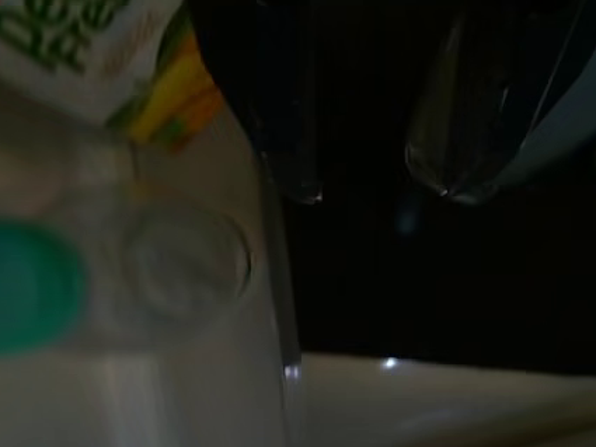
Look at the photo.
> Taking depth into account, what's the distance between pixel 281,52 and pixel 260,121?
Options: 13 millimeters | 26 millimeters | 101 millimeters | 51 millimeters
13 millimeters
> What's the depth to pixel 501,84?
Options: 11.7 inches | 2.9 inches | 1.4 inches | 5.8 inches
2.9 inches
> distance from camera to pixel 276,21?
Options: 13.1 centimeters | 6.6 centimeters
6.6 centimeters
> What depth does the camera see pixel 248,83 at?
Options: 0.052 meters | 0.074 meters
0.074 meters
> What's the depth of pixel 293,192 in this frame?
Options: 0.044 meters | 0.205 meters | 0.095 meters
0.095 meters
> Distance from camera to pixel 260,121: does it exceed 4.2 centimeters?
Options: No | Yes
Yes
